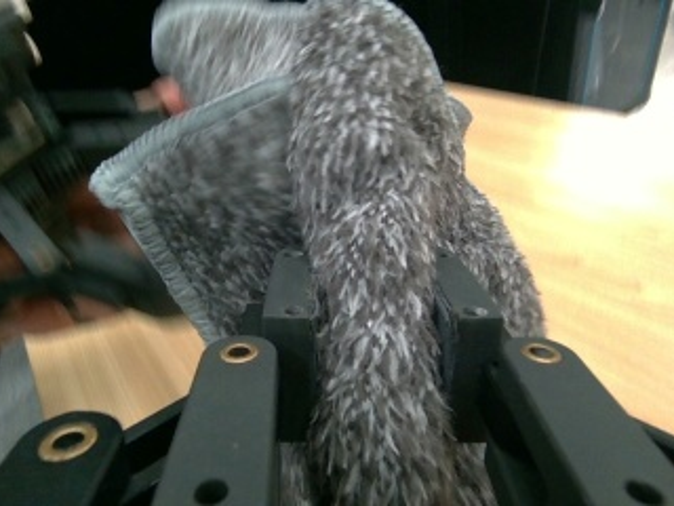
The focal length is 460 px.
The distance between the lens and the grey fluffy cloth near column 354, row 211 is 9cm.
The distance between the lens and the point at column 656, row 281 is 31cm.
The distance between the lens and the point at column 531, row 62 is 124cm.
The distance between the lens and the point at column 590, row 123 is 50cm.
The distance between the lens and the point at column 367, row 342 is 8cm.
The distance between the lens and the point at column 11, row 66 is 16cm.
